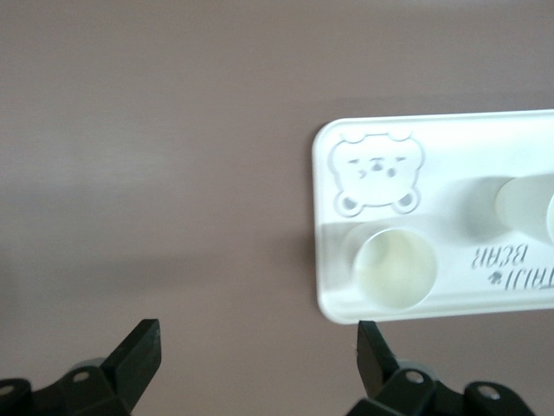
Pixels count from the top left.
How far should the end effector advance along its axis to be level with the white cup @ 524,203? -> 17 centimetres
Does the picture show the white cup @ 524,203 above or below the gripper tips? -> above
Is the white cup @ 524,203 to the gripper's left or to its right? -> right
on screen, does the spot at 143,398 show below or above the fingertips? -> below
